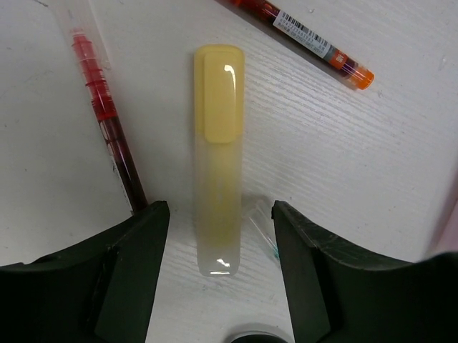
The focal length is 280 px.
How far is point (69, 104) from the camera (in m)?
0.135
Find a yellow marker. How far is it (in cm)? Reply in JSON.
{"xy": [218, 63], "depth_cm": 12.4}
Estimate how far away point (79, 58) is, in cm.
12.9
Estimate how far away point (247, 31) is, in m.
0.136
